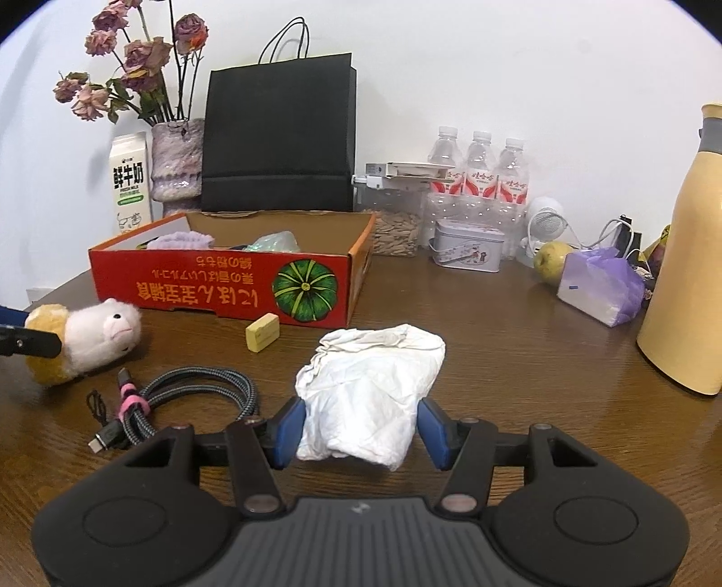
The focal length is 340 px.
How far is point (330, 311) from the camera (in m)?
0.294
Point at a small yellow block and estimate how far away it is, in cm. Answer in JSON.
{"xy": [264, 331], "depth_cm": 26.5}
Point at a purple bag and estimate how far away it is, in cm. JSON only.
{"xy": [600, 284], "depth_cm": 34.7}
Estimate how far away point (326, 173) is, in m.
0.466
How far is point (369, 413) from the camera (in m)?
0.130
